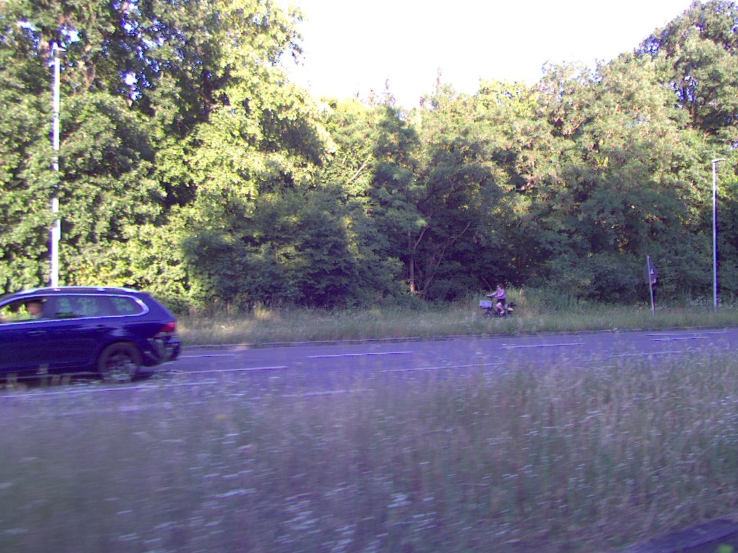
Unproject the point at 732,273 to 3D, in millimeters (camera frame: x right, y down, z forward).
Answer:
(22826, -186, 39153)

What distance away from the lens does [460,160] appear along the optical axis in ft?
115

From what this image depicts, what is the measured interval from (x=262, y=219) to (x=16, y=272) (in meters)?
8.86

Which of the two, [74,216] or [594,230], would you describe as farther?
[594,230]

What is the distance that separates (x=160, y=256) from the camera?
70.2ft

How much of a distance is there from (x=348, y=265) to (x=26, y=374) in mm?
16474

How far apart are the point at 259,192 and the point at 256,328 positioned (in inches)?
405

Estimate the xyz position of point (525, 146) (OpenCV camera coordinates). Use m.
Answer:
(8.84, -7.12, 34.70)

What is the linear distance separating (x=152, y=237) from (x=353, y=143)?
1437 cm

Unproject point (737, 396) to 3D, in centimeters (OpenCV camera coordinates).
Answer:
(318, 99, 540)

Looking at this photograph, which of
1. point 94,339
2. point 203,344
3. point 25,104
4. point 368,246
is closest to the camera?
point 94,339

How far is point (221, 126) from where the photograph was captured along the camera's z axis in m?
25.7

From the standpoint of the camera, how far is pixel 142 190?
22393mm

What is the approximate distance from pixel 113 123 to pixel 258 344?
442 inches

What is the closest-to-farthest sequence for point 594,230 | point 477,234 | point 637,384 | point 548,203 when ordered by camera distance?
point 637,384 < point 477,234 < point 594,230 < point 548,203

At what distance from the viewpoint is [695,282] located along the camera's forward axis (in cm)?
4344

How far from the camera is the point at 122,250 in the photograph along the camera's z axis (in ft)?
67.0

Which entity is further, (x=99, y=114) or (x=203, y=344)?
(x=99, y=114)

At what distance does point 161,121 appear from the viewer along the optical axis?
996 inches

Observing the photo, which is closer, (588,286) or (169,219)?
(169,219)

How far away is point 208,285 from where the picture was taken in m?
22.3

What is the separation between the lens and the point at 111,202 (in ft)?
66.9

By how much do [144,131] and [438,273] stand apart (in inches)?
922
